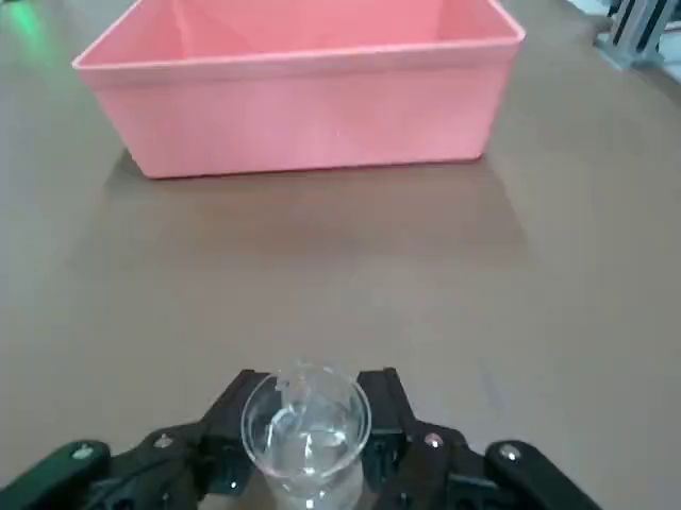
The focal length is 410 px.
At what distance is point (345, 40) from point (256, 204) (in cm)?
27.7

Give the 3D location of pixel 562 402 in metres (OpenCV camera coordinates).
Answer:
(0.114, 0.074, 0.212)

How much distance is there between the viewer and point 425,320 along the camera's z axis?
25.1 centimetres

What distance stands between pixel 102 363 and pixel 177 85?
0.195 metres

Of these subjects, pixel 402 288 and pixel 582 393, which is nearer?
pixel 582 393

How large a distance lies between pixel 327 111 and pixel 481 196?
5.43 inches

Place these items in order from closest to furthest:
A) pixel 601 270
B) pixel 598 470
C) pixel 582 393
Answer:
pixel 598 470 < pixel 582 393 < pixel 601 270

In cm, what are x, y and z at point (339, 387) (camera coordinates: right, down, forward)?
(-0.1, 4.0, 13.0)

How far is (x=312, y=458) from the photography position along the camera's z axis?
0.392ft

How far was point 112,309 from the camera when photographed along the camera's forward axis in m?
0.267

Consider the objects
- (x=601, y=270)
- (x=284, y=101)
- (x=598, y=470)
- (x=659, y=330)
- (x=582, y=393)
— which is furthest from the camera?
(x=284, y=101)

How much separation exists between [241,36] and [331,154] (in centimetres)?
24.8

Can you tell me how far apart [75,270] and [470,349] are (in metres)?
0.275

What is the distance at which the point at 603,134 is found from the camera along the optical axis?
1.241 ft

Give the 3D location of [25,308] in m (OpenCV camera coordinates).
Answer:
(-0.212, 0.033, 0.271)

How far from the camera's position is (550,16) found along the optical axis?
58.7 centimetres

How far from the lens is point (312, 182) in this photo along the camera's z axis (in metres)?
0.350

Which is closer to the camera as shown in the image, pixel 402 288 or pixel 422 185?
pixel 402 288

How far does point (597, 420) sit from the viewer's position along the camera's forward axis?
0.673 feet

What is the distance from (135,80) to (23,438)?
234 mm

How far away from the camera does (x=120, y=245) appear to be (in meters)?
0.308

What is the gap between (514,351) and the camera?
23.4 centimetres

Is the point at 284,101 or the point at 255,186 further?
the point at 255,186
